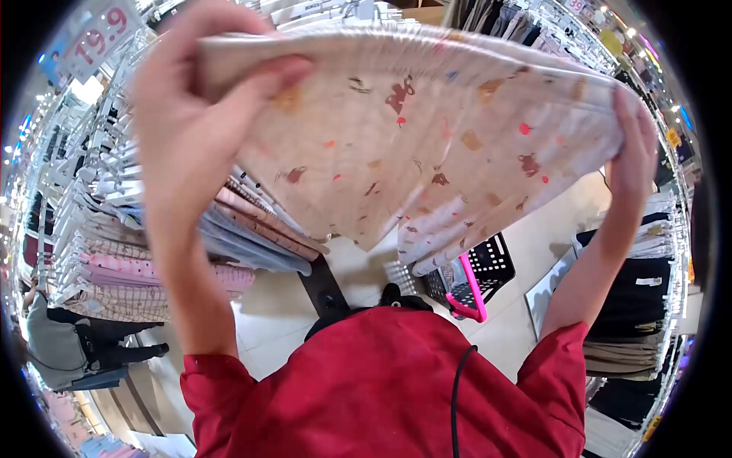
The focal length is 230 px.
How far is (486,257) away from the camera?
47.31 inches

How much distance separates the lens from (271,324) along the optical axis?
1.420 metres

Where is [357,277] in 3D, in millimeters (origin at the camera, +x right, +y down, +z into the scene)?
(32, 274, 1466)

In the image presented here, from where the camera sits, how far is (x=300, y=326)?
1.423 metres

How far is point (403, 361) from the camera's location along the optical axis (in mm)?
307

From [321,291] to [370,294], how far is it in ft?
1.044

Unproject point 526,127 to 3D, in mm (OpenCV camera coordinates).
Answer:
(138, -85, 133)

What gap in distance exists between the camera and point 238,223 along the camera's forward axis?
0.413 metres

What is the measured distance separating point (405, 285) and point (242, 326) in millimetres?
1137

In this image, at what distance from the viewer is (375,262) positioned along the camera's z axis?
1.474 metres

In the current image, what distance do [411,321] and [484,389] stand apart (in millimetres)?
215

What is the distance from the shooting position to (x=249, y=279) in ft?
3.696

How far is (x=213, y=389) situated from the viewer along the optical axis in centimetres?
18.4

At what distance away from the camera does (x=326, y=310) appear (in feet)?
4.848

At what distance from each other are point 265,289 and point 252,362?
0.575m

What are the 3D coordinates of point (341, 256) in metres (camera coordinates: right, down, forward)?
(-0.071, 0.145, 1.482)
